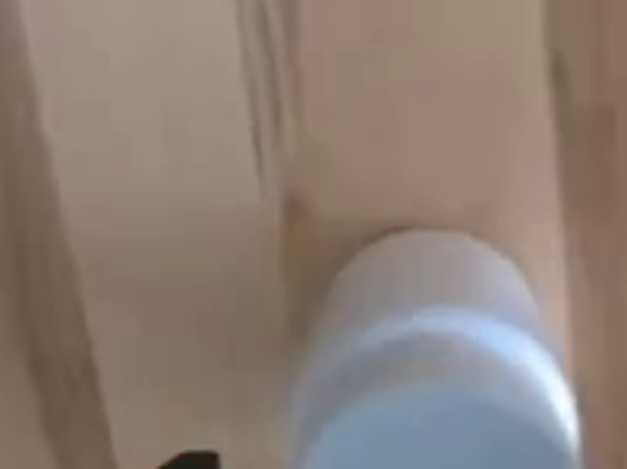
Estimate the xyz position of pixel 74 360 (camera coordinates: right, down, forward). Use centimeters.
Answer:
(-4.2, 2.3, 18.5)

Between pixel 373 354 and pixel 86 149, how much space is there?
7.8 centimetres

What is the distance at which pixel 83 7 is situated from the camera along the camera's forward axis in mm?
173

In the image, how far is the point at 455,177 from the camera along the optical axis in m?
0.17

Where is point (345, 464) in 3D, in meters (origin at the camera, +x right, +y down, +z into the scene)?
(0.004, 0.025, 0.109)

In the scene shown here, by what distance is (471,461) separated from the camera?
109 mm

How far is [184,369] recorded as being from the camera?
0.600 ft

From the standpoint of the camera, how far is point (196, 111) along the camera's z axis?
0.571ft

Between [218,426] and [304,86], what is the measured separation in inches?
2.44

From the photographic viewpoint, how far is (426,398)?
109 mm

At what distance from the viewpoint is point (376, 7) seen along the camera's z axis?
168mm

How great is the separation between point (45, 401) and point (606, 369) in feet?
0.33

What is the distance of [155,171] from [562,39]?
0.07m

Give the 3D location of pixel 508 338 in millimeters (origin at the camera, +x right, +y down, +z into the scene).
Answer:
(24, 13, 123)

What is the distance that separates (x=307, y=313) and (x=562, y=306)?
44mm

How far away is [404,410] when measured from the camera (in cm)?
10.9

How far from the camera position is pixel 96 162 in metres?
0.18

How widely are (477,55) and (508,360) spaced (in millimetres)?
66
